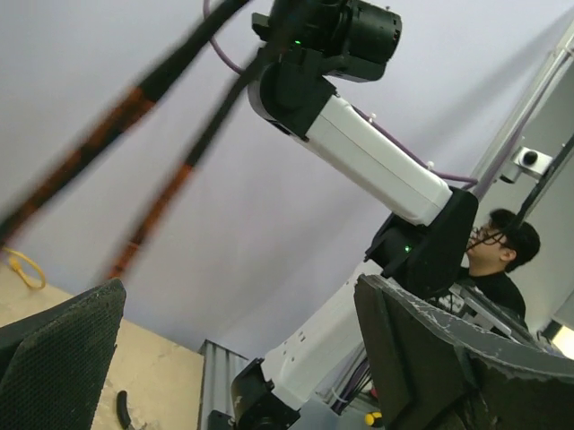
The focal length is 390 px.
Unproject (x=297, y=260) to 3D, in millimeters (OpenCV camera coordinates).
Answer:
(19, 91, 774)

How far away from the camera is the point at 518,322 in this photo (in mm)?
661

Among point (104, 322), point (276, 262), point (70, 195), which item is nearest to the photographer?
point (104, 322)

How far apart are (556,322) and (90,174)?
134.35 inches

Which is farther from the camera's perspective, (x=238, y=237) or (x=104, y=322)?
(x=238, y=237)

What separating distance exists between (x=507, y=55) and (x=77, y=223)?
845 millimetres

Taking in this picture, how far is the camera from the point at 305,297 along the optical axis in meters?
0.80

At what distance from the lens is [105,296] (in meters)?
0.12

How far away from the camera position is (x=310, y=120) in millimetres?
365

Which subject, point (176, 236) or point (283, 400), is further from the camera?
point (176, 236)

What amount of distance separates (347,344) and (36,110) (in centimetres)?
62.1

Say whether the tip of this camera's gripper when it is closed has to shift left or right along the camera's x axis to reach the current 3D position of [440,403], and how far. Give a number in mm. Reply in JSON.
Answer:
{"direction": "right", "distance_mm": 52}

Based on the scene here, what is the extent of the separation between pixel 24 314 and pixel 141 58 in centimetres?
45.0

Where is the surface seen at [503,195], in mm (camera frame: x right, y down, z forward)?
(1161, -103, 2128)

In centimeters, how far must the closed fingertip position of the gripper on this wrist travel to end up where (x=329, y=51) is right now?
30.1

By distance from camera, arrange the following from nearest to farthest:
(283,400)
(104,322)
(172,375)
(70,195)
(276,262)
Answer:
(104,322) < (283,400) < (172,375) < (70,195) < (276,262)

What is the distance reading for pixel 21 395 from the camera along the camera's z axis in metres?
0.08

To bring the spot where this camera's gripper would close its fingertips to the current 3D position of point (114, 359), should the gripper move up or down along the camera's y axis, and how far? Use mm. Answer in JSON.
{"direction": "down", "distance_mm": 199}

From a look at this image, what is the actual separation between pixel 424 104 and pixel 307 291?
425 mm

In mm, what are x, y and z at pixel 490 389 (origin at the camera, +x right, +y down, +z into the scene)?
(37, 32, 71)

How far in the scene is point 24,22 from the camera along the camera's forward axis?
599 mm

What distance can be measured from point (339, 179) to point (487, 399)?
0.69 meters

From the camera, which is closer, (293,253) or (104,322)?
(104,322)

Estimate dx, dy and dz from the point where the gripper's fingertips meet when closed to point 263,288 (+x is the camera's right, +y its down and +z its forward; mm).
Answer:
(-33, 123, 628)

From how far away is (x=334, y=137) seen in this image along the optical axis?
0.38m

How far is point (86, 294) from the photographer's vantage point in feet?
0.39

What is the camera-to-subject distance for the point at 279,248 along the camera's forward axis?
760mm
